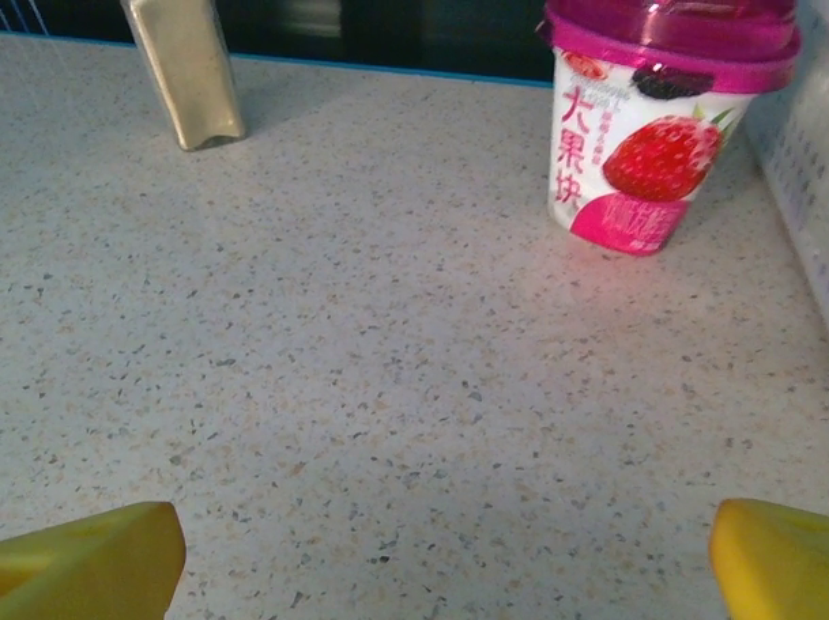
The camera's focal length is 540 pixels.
To fix the centring error on the pink-lidded strawberry cup, should the camera be rotated right or left?
A: right
B: left
A
If the small brown bottle @ (184, 75) started tipping sideways toward the pink-lidded strawberry cup, which side of the small brown bottle @ (184, 75), left or right as the camera sees it, would need a brace?
A: right
B: left
A
